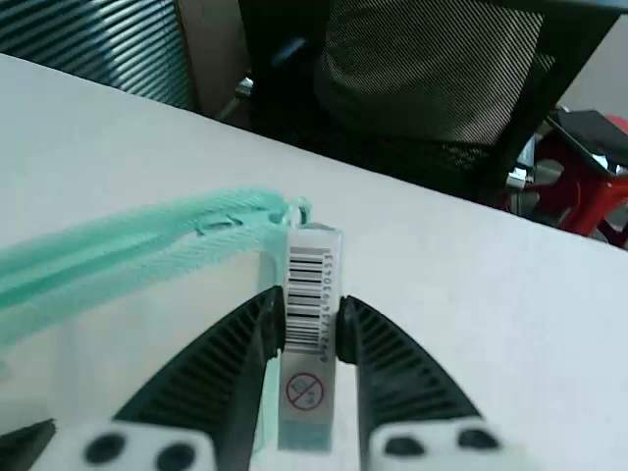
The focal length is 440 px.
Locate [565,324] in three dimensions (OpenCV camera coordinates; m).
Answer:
(0.212, 0.078, 0.391)

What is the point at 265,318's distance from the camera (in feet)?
0.406

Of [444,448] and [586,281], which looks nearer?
[444,448]

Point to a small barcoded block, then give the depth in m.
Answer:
(313, 294), 0.137 m

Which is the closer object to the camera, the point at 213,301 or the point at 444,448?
the point at 444,448

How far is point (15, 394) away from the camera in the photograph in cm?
29.3

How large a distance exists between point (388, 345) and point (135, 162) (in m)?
0.414

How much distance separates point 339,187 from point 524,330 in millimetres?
222

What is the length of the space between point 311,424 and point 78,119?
1.560 ft

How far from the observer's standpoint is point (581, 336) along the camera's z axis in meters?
0.385

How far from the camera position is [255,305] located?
5.08 inches

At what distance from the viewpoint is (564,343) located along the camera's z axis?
37.7 centimetres

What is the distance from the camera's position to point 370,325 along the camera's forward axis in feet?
0.399

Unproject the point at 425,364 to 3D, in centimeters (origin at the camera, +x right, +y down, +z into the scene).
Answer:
(2.3, 3.0, 10.2)

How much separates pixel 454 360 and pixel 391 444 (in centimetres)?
29.6

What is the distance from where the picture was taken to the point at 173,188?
0.436m

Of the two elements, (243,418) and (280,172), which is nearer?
(243,418)

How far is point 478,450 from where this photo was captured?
7.5cm
